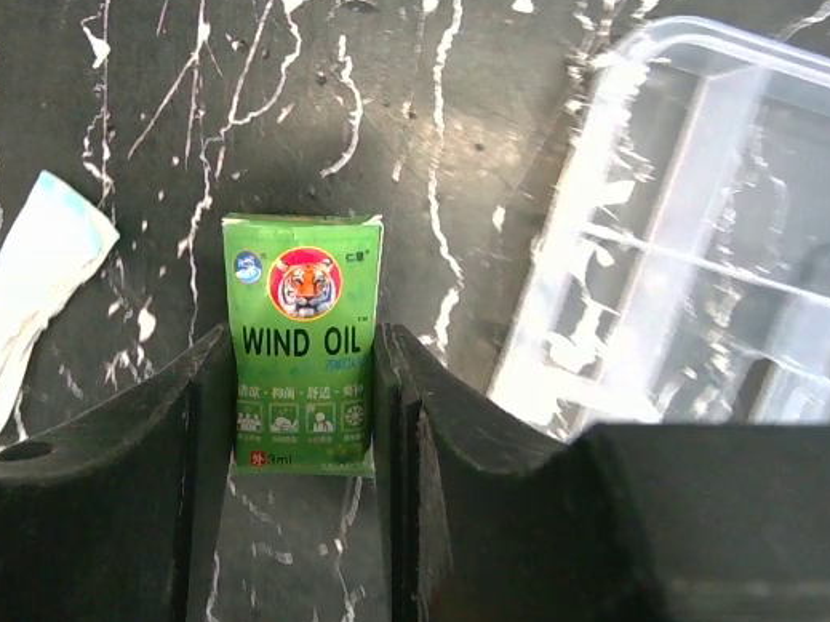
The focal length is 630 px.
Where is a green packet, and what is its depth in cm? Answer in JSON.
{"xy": [301, 274], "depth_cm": 12.6}
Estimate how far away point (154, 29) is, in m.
0.18
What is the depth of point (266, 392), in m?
0.13
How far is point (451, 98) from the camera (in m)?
0.18
